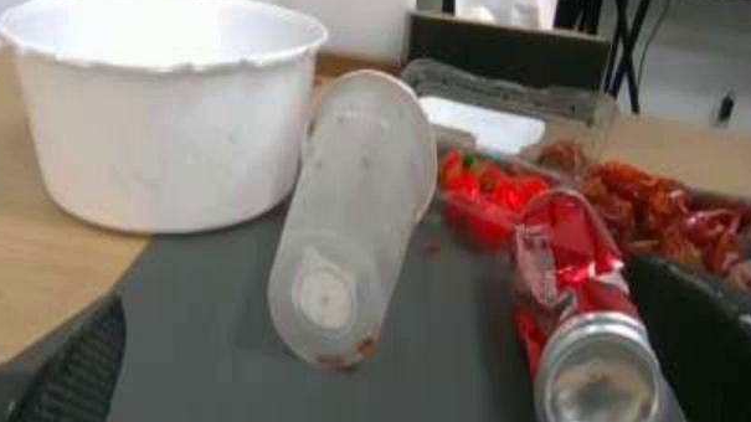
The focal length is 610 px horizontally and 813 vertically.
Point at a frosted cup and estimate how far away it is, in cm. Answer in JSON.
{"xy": [369, 154], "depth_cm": 32.7}
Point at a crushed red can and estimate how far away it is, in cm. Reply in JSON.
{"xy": [592, 361], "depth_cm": 24.9}
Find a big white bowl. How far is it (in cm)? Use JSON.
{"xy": [166, 98], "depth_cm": 34.9}
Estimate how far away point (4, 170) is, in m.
0.457
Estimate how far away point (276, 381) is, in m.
0.291
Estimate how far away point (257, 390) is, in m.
0.285
